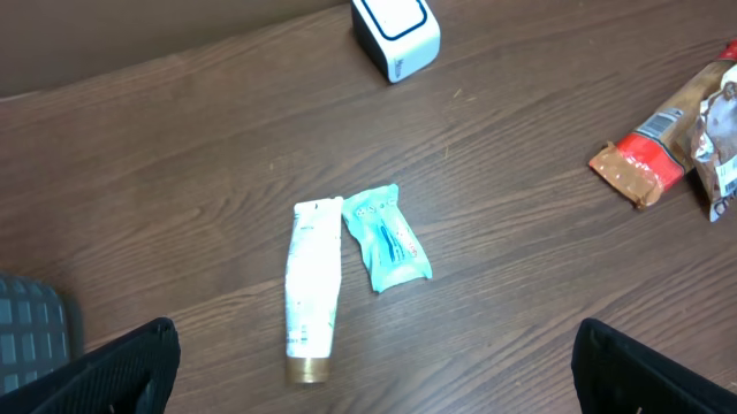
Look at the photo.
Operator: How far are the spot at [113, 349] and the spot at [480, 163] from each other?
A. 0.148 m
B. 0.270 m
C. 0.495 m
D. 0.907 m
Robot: C.
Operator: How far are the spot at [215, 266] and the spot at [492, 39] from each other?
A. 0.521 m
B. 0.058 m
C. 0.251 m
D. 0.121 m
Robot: A.
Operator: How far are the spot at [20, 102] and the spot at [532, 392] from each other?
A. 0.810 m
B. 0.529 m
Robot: A.
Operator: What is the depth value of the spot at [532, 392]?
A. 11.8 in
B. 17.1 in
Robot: B.
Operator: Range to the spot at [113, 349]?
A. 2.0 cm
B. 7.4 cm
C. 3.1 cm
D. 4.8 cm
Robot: B.
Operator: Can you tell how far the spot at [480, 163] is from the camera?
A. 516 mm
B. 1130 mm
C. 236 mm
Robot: A.
